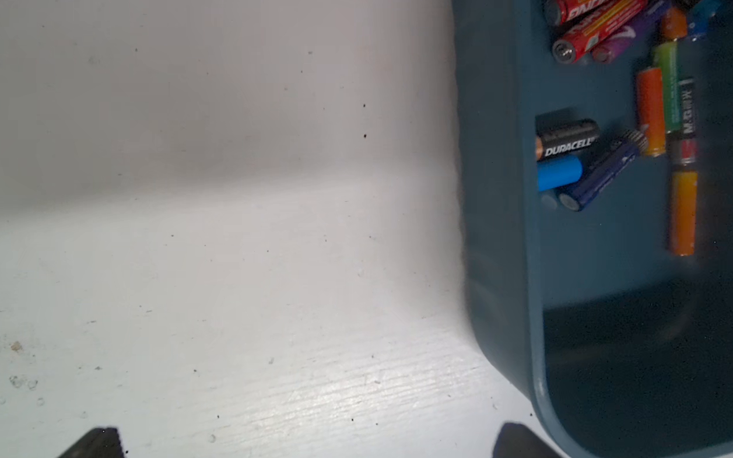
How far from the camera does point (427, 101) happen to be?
7.86 inches

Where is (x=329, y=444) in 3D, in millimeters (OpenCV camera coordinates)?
(-21, 104, 204)

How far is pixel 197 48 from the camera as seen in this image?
16.5cm

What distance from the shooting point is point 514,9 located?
5.45 inches

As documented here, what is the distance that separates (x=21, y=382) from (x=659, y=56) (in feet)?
1.137

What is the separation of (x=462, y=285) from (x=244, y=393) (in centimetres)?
12.3

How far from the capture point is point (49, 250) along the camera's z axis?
0.155 m

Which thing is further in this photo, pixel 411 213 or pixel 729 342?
pixel 729 342

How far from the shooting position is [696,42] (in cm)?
23.4

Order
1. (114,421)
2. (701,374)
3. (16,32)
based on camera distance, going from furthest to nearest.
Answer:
(701,374)
(114,421)
(16,32)

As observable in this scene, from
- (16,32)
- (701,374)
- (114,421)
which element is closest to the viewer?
(16,32)

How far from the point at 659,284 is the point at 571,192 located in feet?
0.277

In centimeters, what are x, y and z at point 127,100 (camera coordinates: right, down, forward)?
(-10.5, -5.3, 15.8)

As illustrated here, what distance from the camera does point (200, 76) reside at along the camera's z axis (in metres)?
0.166

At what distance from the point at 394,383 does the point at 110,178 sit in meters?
0.167

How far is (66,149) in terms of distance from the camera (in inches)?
6.03

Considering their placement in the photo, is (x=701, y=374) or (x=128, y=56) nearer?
(x=128, y=56)

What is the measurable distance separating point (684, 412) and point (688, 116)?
0.140 meters

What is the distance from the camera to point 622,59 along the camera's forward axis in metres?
0.227

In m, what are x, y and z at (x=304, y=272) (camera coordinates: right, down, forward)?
(-0.032, 0.020, 0.190)

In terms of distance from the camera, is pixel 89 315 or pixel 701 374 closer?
pixel 89 315

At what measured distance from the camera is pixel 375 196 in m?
0.196

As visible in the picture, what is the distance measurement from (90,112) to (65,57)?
0.075ft
